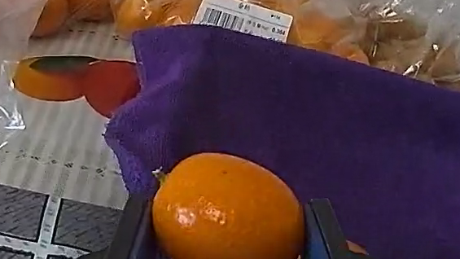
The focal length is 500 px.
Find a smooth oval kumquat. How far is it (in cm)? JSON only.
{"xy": [226, 219], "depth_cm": 10.2}
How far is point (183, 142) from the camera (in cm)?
19.9
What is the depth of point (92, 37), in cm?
30.8
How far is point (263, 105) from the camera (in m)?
0.256
